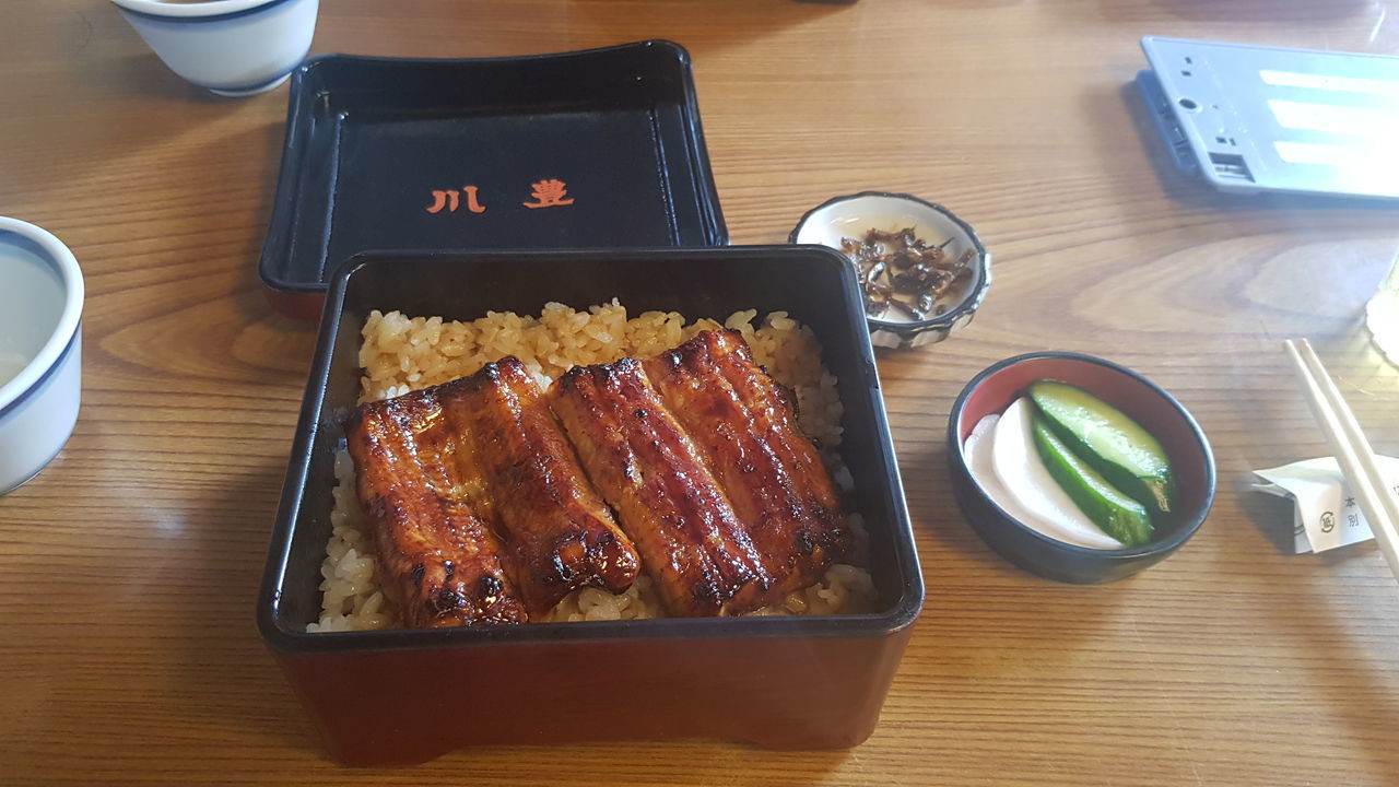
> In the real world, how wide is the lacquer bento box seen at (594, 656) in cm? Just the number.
15.9
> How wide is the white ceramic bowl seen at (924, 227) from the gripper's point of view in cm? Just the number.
6.8
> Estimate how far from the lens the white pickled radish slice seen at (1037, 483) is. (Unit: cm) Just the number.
36.0
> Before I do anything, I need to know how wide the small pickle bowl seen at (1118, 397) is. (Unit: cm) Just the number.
8.2
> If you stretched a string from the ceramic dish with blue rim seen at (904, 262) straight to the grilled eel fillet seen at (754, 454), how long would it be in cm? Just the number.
12.5
